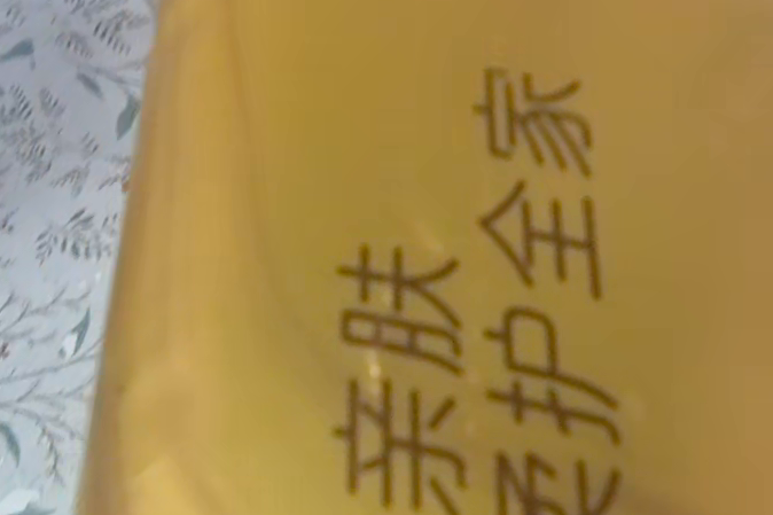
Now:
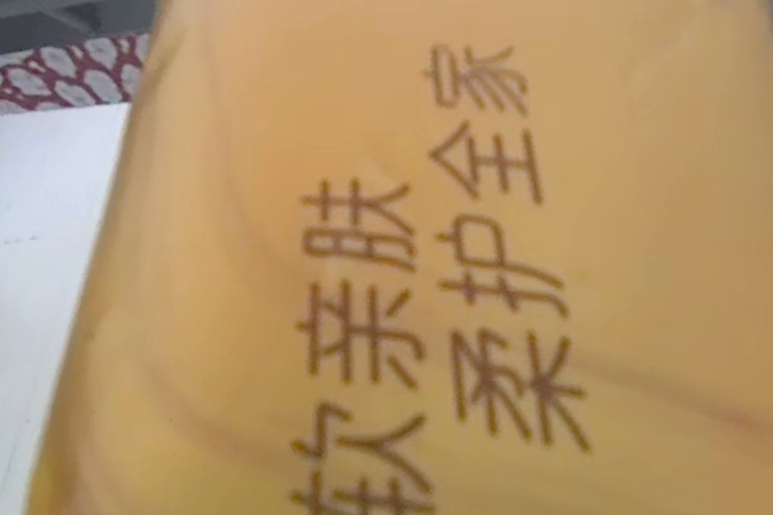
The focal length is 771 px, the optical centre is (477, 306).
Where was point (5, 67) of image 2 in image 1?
out of view
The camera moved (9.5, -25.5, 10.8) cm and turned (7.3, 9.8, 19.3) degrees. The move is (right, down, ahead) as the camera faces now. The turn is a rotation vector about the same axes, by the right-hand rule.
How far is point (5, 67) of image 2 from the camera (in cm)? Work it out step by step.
Same point in image 1: out of view, so can't triangulate
Estimated depth: about 25.0 cm
